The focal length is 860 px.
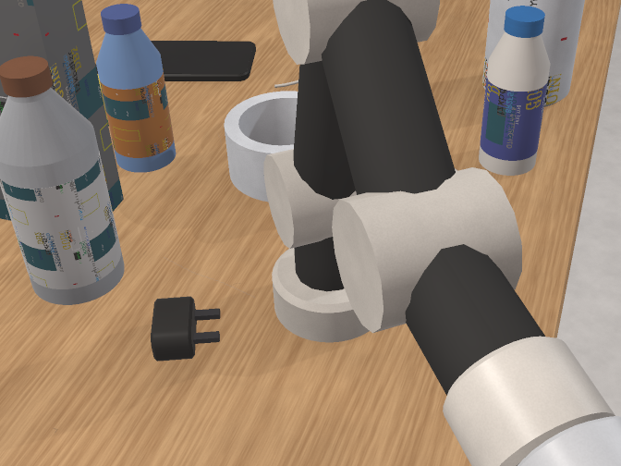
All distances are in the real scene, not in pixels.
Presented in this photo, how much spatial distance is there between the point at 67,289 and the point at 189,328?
0.106 m

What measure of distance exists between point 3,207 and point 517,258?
467 millimetres

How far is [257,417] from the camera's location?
0.533 meters

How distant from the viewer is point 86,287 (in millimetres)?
614

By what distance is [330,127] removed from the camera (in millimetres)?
467

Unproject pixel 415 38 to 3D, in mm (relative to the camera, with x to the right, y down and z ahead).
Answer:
(49, -91, 405)

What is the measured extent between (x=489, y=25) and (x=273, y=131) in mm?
225

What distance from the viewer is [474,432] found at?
0.316 m

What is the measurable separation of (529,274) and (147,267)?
0.926 feet

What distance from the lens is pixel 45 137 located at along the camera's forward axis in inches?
21.52

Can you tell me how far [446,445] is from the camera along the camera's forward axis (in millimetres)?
511

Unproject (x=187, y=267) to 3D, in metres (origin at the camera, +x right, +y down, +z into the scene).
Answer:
(-0.092, 0.026, 0.648)

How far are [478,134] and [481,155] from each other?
0.049 meters

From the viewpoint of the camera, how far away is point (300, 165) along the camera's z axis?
0.507 metres

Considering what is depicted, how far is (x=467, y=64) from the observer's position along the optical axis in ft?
2.905

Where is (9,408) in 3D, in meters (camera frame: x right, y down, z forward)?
(-0.188, 0.110, 0.547)

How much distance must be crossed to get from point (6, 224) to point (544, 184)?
1.441 feet

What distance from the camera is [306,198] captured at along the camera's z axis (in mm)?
513
